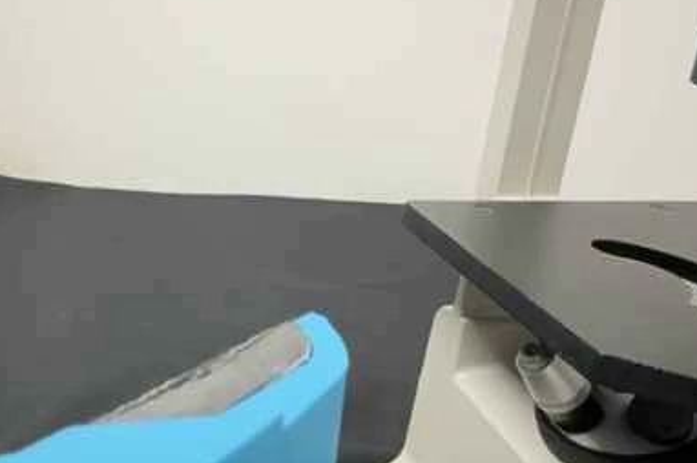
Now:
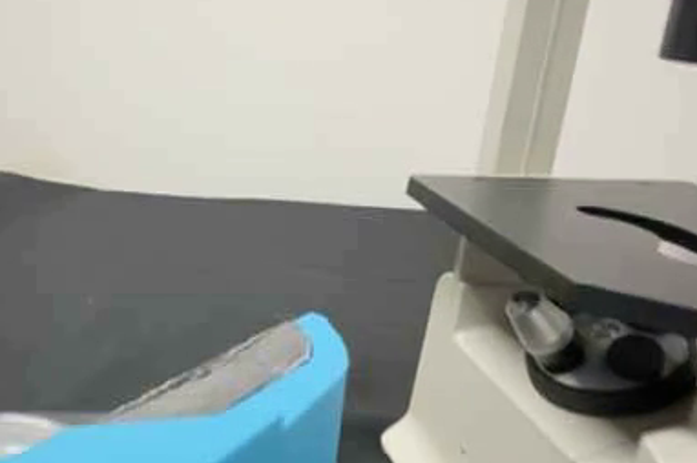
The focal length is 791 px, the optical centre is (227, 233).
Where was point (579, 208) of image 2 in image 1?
[594, 243]
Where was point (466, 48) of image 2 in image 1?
[455, 38]
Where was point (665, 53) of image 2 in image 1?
[696, 80]
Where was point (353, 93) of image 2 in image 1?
[338, 86]
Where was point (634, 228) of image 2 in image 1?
[655, 269]
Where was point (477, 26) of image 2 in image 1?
[467, 15]
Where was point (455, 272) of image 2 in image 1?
[455, 306]
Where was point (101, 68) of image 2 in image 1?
[74, 60]
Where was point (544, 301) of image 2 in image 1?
[559, 360]
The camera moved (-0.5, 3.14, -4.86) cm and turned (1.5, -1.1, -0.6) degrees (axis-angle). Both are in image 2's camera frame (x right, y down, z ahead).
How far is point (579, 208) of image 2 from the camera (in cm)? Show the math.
Match in image 1: (594, 243)
Lens distortion: small
Without the rotation = (594, 243) rotated by (-1.5, 1.1, 0.6) degrees = (613, 268)
Parallax in y = 268 − 208 = 60 px
Pixels from centre = 268 − 233 = 35 px
Depth = (focal length × move down − pixels from centre × move ahead) ÷ parallax = (791 × 3.14 − 35 × (-4.86)) ÷ 60 = (2483.74 − (-170.1)) ÷ 60 = 2653.84 ÷ 60 = 44.2 cm
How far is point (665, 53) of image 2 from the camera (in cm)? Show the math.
Match in image 1: (696, 80)
Lens distortion: too large to triangulate
Estimated depth ≈ 38.6 cm
